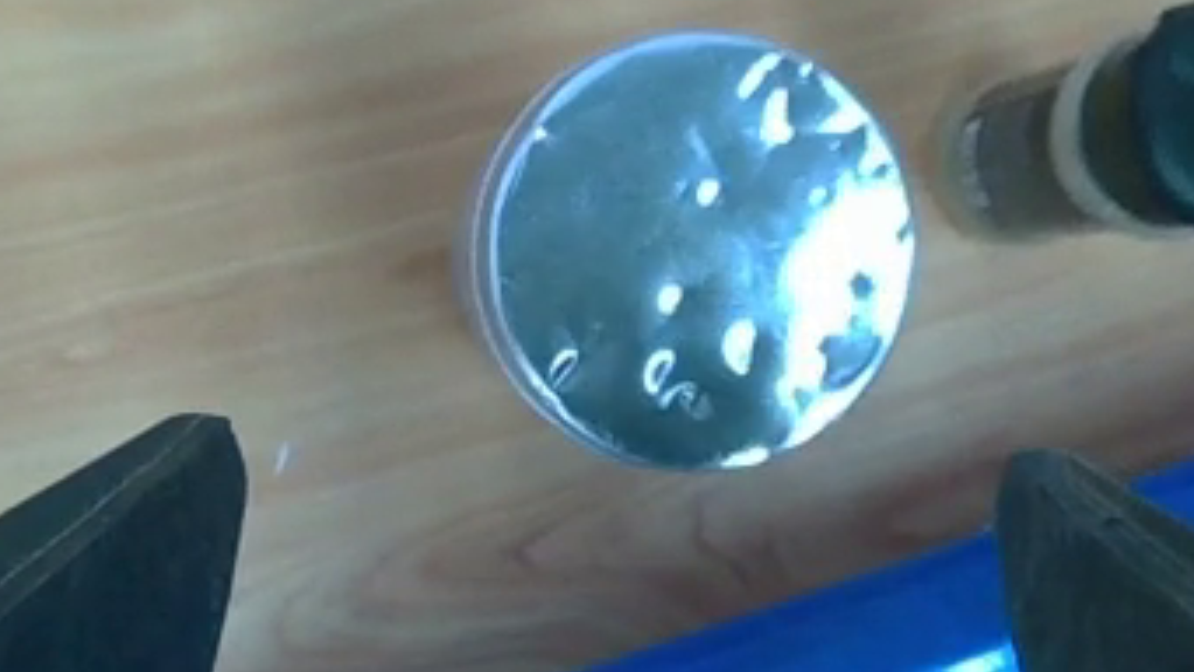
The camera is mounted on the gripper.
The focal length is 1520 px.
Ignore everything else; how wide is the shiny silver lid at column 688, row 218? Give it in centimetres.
approximately 5.6 cm
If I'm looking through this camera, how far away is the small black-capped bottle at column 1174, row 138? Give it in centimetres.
approximately 25.1 cm
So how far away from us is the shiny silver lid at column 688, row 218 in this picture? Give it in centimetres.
approximately 19.3 cm
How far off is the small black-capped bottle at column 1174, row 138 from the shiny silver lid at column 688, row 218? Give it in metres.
approximately 0.103 m
